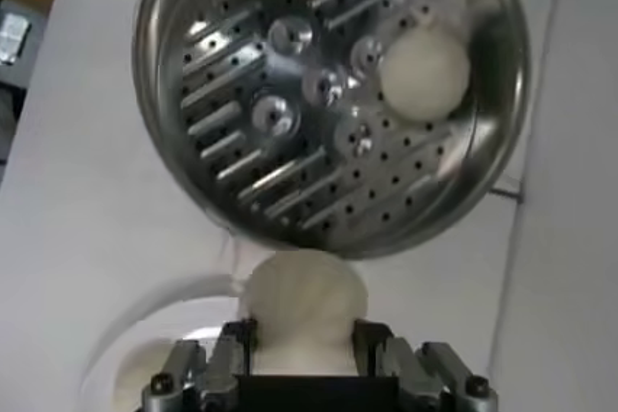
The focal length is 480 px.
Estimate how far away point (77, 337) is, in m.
0.52
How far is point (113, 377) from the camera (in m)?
0.50
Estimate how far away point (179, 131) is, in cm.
39.7
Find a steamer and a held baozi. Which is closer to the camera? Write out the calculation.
Steamer: at (248, 35), depth ~ 41.0 cm
Held baozi: at (302, 305), depth ~ 23.1 cm
Depths: 23.1 < 41.0
Answer: held baozi
